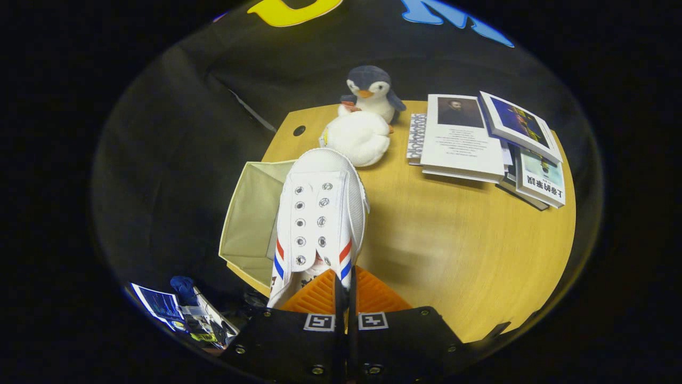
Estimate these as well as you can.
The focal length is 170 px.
The wooden counter @ <453, 256> vs the surface at <395, 200>: is the first one farther from the camera? -> no
Next: depth of the surface at <413, 194> minus depth of the sneaker @ <319, 213>. -> ~24.2 cm
depth of the cream fabric storage box @ <251, 224> -> ~40.1 cm
Order the surface at <415, 156> and the surface at <462, 254> by distance to the camera: which is closest? -> the surface at <462, 254>
What's the as-the-crow-flies distance from the cream fabric storage box @ <251, 224> to the sneaker @ <319, 213>? -> ~35.5 cm
